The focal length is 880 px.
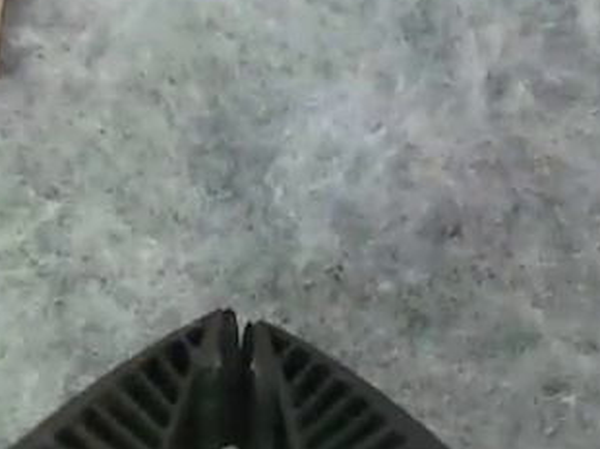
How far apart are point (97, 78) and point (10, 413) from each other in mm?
57

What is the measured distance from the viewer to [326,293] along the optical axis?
6.02 inches

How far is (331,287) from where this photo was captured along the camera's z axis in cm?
15.3

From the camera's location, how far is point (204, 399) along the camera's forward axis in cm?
11.5

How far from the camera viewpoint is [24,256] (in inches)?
5.61

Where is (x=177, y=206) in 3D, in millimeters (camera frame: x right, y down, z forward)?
(-21, -3, 149)

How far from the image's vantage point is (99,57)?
148 millimetres

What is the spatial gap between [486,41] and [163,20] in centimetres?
6.0

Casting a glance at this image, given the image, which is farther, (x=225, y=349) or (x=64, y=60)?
(x=64, y=60)

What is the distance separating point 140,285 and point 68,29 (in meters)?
0.045

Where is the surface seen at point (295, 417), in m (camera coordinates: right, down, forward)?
(-0.001, 0.023, 0.107)

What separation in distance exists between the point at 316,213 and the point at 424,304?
0.083 ft

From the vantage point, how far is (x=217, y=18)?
154 millimetres

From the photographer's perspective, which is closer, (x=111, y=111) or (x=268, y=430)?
(x=268, y=430)

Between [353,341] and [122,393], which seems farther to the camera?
[353,341]

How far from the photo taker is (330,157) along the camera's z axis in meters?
0.155

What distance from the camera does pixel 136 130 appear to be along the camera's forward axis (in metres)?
0.149

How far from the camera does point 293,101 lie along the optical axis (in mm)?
155

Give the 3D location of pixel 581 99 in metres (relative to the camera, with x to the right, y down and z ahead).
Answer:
(0.053, -0.024, 0.167)
